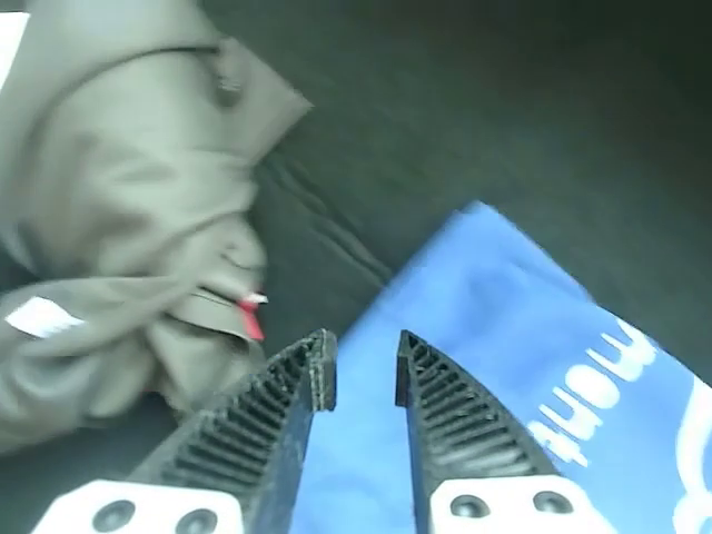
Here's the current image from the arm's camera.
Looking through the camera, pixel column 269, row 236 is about 24.4 cm away.
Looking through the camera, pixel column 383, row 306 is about 22.5 cm away.
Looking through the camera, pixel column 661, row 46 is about 22.9 cm away.
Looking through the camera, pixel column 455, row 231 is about 22.7 cm away.
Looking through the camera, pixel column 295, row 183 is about 24.7 cm away.
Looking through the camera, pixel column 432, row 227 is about 23.0 cm away.
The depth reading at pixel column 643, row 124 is 22.3 cm.
